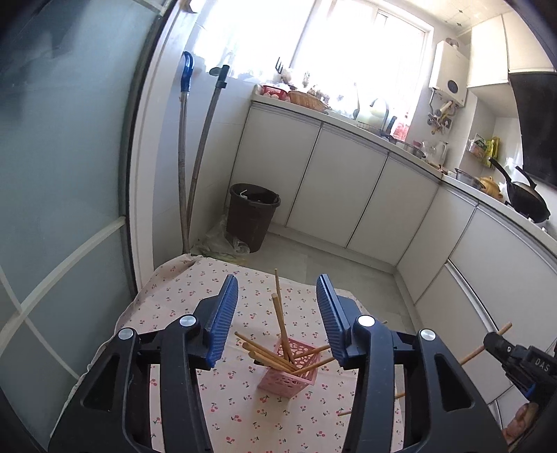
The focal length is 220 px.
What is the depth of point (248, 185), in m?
1.143
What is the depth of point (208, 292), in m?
0.478
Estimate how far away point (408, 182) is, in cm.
105.9
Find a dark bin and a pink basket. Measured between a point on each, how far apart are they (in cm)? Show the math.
Dark bin: at (250, 214), depth ≈ 98.6 cm
Pink basket: at (279, 383), depth ≈ 28.1 cm
Difference in the image plane ≈ 33.6 cm
Depth difference = 98.6 - 28.1 = 70.5 cm
Distance = √(difference in the image plane² + depth difference²) = √(33.6² + 70.5²) = 78.1 cm
